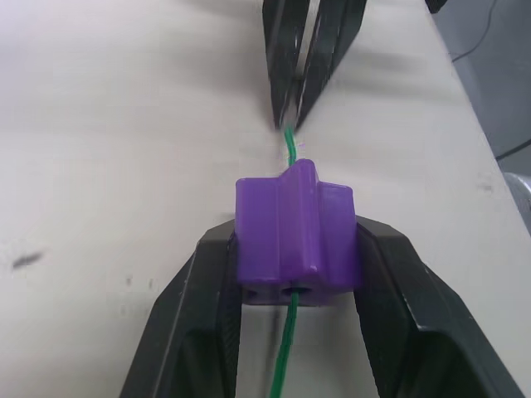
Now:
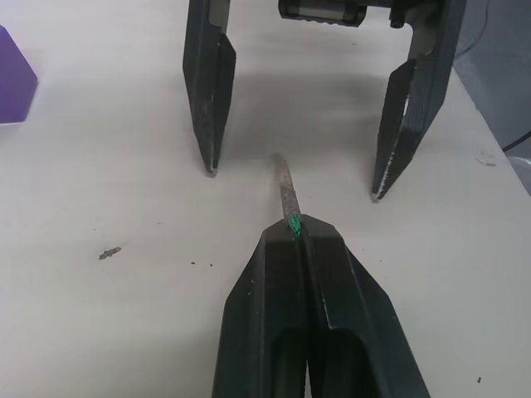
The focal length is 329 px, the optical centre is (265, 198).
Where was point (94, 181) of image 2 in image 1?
[23, 167]
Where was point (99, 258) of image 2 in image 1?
[14, 266]
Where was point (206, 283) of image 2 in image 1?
[140, 308]
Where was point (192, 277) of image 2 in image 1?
[125, 298]
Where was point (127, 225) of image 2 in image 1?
[54, 227]
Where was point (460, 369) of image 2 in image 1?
out of view
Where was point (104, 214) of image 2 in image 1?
[27, 210]
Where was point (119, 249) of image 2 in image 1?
[38, 255]
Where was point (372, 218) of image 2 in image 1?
hidden
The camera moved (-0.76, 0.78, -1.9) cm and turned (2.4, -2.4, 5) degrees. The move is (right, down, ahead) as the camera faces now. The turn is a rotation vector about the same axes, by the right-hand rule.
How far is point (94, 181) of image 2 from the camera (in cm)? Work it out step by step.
In image 1: (23, 167)
Lens distortion: small
With the camera's turn undone = (23, 167) rotated by (-2.4, 2.4, -5) degrees = (43, 201)
Disparity in x = 43 - 94 = -51 px
Pixels from centre = 43 - 265 = -222 px
Depth = (focal length · move right - pixels from centre · move ahead) / disparity = (329 · (-0.76) - (-222) · (-1.9)) / (-51) = (-250.04 - 421.8) / (-51) = -671.84 / (-51) = 13.2 cm
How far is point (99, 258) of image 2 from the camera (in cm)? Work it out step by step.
In image 1: (14, 266)
Lens distortion: small
With the camera's turn undone = (14, 266) rotated by (-2.4, 2.4, -5) degrees = (40, 299)
Disparity in x = 40 - 99 = -59 px
Pixels from centre = 40 - 265 = -225 px
Depth = (focal length · move right - pixels from centre · move ahead) / disparity = (329 · (-0.76) - (-225) · (-1.9)) / (-59) = (-250.04 - 427.5) / (-59) = -677.54 / (-59) = 11.5 cm
